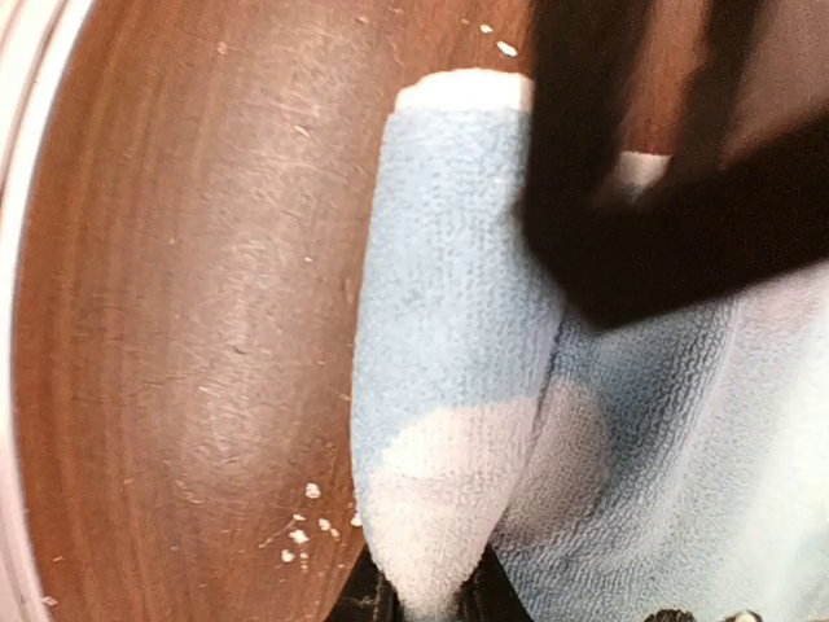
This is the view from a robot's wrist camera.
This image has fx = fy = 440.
Question: In which direction and by how much should the end effector translate sideways to align with the towel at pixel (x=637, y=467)? [centimetres] Return JSON. Positive means right.
Answer: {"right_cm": 4.9}

Question: What's the camera depth reading for the towel? [centimetres] Return JSON.
Answer: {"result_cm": 9.0}

Question: Which vertical adjustment, up or down in the camera picture, aims the jaws straight at the towel? Return JSON.
Answer: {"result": "up"}

